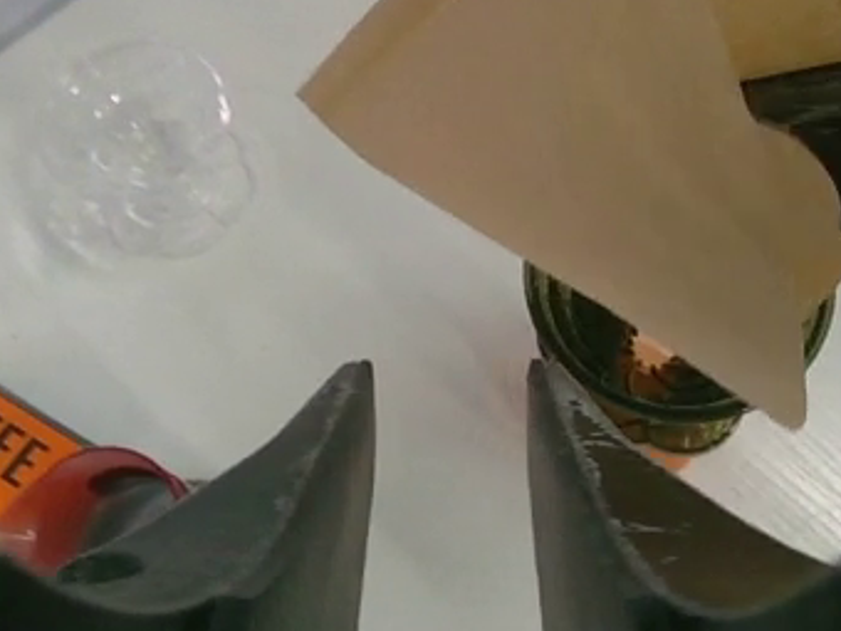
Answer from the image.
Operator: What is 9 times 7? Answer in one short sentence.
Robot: Nine times seven is 63.
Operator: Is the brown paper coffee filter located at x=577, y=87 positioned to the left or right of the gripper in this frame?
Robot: The lateral correction needed for the brown paper coffee filter located at x=577, y=87 is to the right.
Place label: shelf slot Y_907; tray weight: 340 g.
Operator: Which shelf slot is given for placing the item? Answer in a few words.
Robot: Slot Y_907
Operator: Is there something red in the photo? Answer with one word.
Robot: Yes
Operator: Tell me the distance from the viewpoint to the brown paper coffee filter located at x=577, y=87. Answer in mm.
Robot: The camera is separated from the brown paper coffee filter located at x=577, y=87 by 127 millimetres.
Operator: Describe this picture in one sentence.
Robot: Two dark gripper fingers reach over a white surface with a brown paper piece over a glass container, a clear plastic or glass object, and a red item beside an orange label.
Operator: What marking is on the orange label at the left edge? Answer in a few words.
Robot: Dark letters, "EE" visible
